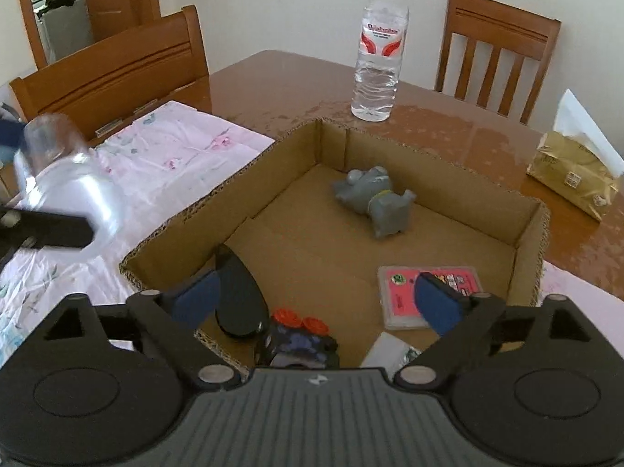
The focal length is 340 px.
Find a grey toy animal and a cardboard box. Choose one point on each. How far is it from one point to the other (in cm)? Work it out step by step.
Grey toy animal: pixel (366, 192), depth ≈ 30.5 cm
Cardboard box: pixel (312, 254), depth ≈ 29.3 cm
Difference in the image plane ≈ 7.2 cm
Depth difference = 30.5 − 29.3 = 1.2 cm
Distance = √(difference in the image plane² + depth difference²) = √(7.2² + 1.2²) = 7.3 cm
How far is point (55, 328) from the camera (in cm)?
6.3
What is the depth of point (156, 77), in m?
0.57
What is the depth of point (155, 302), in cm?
8.7
